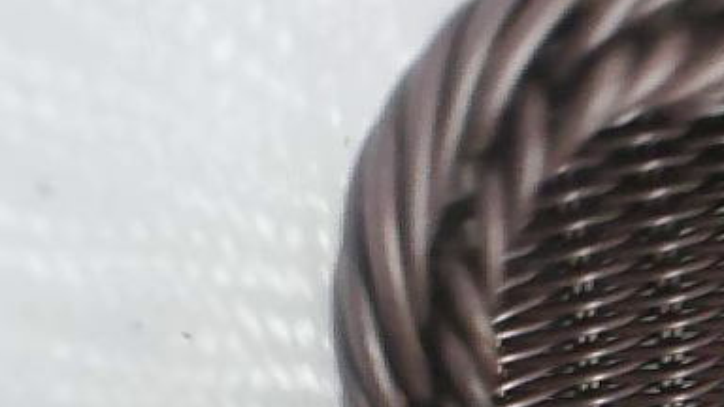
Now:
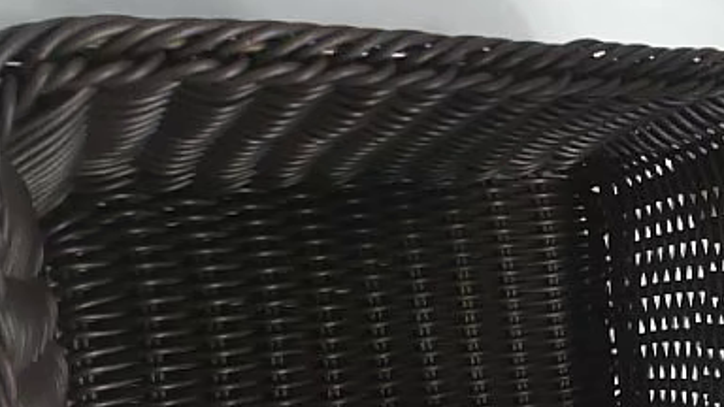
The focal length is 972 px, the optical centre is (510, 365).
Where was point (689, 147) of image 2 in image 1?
out of view
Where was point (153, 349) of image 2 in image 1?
[585, 357]
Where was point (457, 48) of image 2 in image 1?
out of view
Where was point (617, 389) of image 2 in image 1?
out of view
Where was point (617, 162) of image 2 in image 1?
out of view
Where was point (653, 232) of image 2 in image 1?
out of view
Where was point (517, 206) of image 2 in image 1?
out of view
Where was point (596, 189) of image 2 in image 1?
out of view
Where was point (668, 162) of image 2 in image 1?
out of view
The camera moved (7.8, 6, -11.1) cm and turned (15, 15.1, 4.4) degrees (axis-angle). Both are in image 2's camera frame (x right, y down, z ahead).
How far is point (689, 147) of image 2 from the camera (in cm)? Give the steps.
Same point in image 1: out of view, so can't triangulate
Depth by eye ~ 37.4 cm
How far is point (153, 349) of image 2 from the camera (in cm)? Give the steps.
Same point in image 1: (585, 357)
Lens distortion: small
With the camera's turn undone = (585, 357) rotated by (-15, -15.1, -4.4) degrees = (333, 624)
Shift in y = 624 - 349 = 275 px
Pixels from centre = 624 - 365 = 259 px
Depth = (focal length * move down - pixels from centre * move ahead) / shift = (972 * 6 - 259 * (-11.1)) / 275 = (5832 - (-2874.9)) / 275 = 8706.9 / 275 = 31.7 cm
